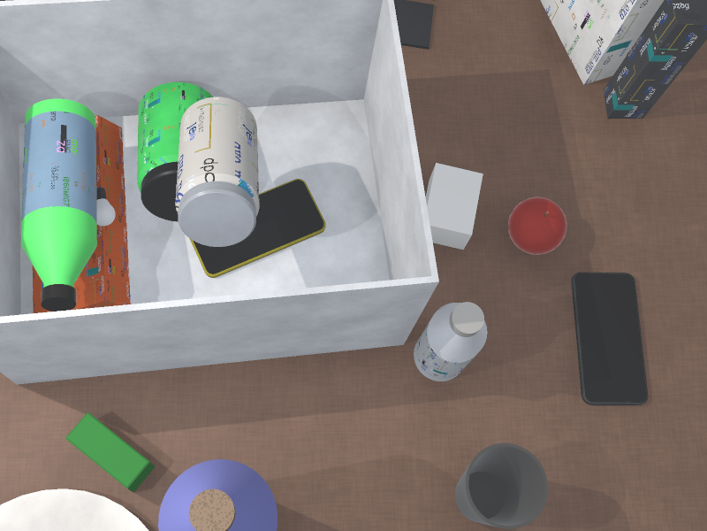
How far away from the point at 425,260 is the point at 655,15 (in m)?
0.392

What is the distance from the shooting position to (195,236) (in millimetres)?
807

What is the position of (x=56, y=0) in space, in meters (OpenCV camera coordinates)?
(-0.268, -0.239, 0.822)

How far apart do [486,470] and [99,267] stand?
0.436 m

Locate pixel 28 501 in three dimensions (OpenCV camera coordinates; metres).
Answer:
(-0.311, 0.226, 0.873)

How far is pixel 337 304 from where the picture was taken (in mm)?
794

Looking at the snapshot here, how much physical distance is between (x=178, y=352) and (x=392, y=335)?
214 mm

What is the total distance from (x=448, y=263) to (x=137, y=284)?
0.338 m

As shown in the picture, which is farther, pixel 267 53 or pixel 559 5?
pixel 559 5

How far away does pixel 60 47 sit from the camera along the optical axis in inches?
34.92

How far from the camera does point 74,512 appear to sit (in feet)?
2.880

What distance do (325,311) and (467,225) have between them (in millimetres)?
236

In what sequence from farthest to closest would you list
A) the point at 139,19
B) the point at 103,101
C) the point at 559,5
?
the point at 559,5 > the point at 103,101 > the point at 139,19

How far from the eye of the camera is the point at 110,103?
998mm

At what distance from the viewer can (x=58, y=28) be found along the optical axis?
0.858 meters

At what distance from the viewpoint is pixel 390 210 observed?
0.947m

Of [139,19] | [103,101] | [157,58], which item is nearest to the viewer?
[139,19]

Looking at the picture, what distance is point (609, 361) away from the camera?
978mm

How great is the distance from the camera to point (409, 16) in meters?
1.101

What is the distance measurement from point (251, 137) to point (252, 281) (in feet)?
0.620

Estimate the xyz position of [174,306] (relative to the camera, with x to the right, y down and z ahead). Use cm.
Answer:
(-14.5, 3.3, 74.0)

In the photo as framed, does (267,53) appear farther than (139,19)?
Yes

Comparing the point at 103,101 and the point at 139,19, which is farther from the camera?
the point at 103,101
